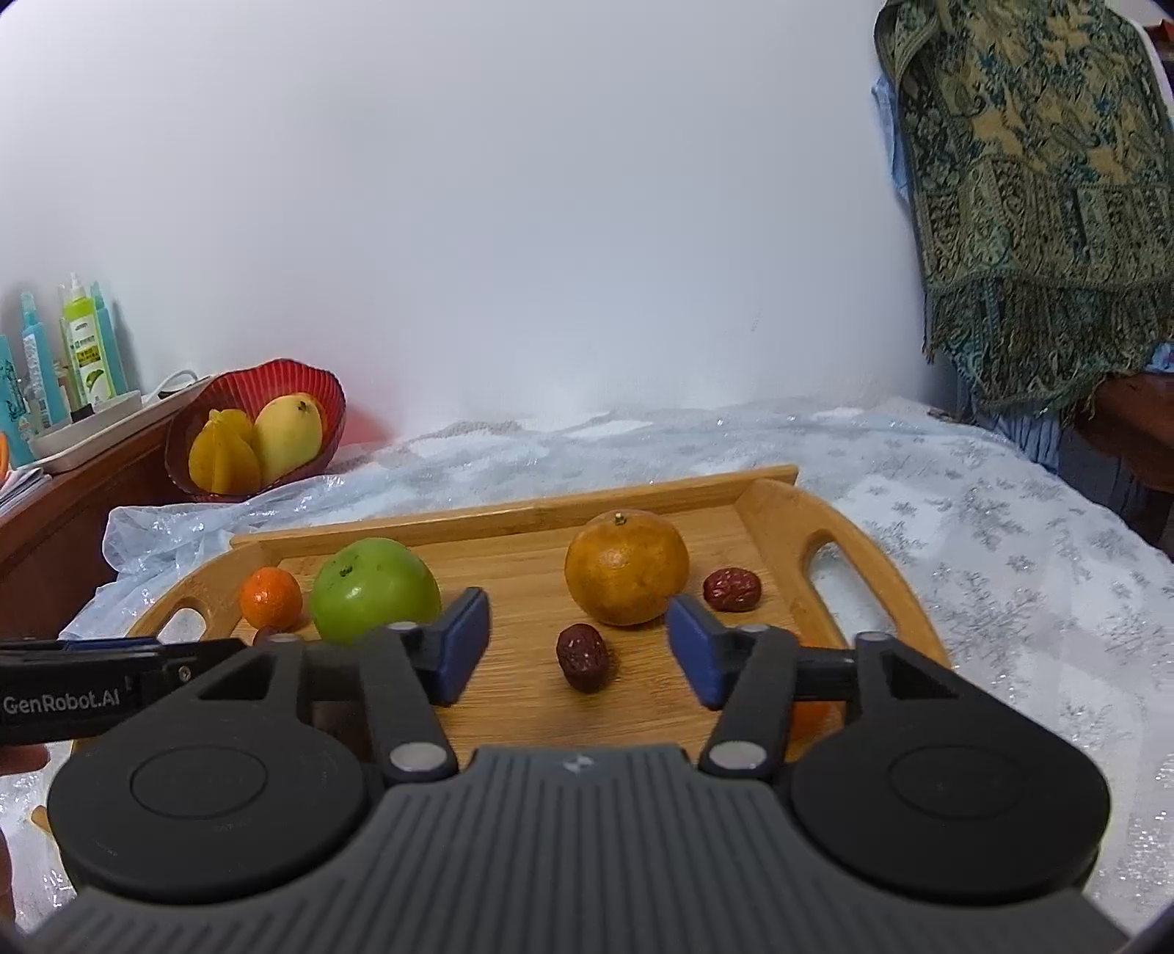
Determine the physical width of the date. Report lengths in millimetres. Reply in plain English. Something like 21 mm.
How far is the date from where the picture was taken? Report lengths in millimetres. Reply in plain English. It's about 205 mm away.
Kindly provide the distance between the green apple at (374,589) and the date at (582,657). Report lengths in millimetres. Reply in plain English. I'd say 88 mm.
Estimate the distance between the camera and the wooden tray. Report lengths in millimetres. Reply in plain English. 286 mm, roughly.
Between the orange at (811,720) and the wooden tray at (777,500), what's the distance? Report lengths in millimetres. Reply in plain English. Somewhere around 150 mm.
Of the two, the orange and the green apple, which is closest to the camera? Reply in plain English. The orange.
